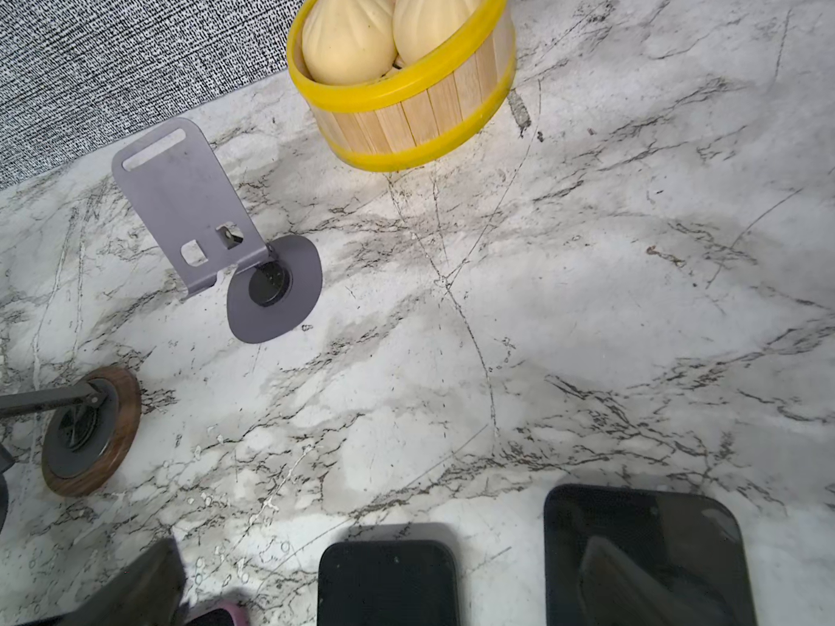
- What would it take, sideways and vertically, for the arm to point at the phone at pixel [387, 584]?
- left: 0.1 centimeters, then down: 10.3 centimeters
- I need the approach-axis distance from the fingertips to the phone at pixel [387, 584].
- 6.5 centimeters
